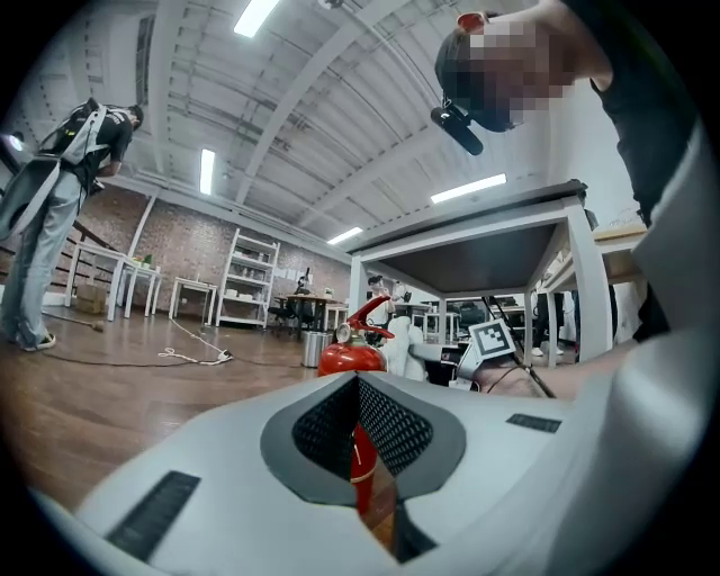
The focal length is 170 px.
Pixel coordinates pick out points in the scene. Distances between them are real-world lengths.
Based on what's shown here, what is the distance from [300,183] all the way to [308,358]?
130.65 inches

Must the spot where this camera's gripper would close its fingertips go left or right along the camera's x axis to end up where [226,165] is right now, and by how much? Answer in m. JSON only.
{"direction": "left", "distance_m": 2.554}

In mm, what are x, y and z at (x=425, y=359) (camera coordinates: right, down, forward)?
(135, 146, 307)

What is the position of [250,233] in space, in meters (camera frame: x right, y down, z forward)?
(-2.731, -1.339, 3.827)

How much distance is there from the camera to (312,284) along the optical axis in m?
5.005

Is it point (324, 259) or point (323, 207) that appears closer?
point (323, 207)

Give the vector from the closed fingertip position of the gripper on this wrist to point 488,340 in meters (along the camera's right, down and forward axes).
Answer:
(0.201, 0.034, 0.115)

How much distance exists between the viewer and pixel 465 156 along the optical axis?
2095mm

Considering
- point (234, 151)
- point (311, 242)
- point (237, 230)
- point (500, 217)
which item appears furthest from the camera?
point (311, 242)

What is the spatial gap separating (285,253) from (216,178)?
8.274 feet

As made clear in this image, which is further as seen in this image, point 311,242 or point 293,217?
point 311,242

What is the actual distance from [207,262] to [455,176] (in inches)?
210.31

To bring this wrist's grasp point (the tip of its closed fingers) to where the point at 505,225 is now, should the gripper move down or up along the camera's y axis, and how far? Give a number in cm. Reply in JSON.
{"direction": "up", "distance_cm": 20.6}

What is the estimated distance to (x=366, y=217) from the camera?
4.277 m

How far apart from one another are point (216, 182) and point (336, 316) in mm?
4624

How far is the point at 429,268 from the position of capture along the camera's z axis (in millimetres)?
839

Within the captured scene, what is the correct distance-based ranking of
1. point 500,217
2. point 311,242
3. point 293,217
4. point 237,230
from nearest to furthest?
point 500,217, point 237,230, point 293,217, point 311,242

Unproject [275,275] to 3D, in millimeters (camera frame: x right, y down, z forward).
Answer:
(-2158, -282, 4202)

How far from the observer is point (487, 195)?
110.13 inches

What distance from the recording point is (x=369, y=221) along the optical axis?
4417mm

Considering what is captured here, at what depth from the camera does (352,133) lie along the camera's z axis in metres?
2.004

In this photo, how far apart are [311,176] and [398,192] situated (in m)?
1.805

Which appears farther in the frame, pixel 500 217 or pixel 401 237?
pixel 401 237

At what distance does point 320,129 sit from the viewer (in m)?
1.949

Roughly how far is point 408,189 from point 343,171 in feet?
4.396

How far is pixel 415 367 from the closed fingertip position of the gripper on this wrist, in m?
0.253

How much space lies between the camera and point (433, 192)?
10.113 feet
